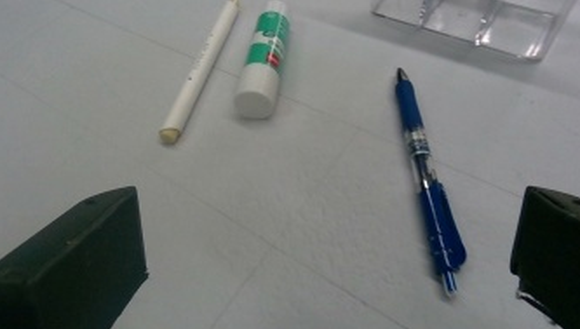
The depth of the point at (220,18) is 30.8 centimetres.
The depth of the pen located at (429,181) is 20.0 centimetres.
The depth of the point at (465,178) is 20.8 centimetres.
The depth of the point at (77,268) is 6.6 centimetres.
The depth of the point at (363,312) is 17.5 centimetres.
